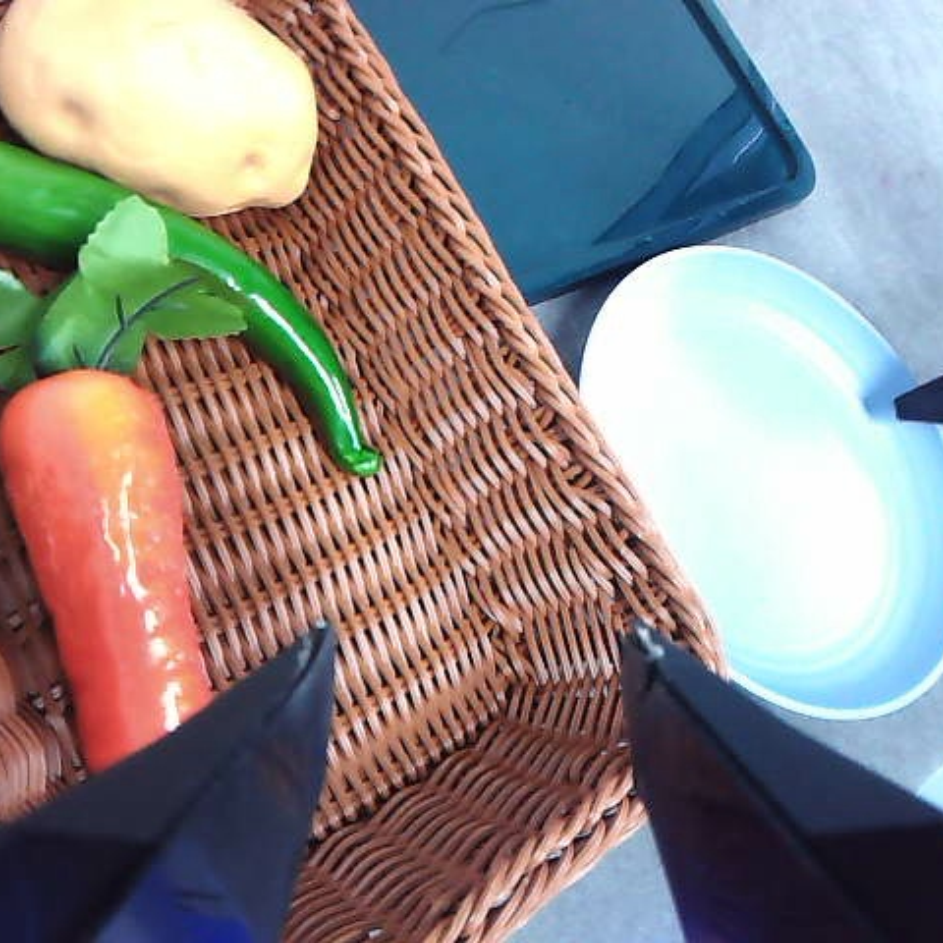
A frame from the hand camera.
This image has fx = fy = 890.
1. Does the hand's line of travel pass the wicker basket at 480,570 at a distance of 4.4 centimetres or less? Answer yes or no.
no
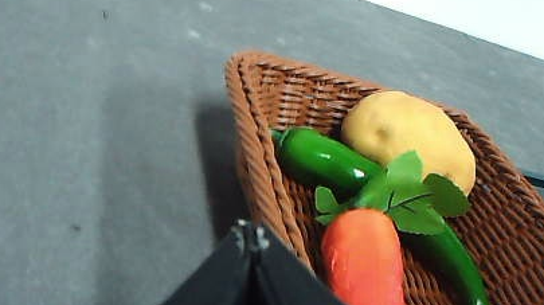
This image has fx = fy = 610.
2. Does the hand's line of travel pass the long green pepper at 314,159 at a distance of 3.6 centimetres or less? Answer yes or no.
no
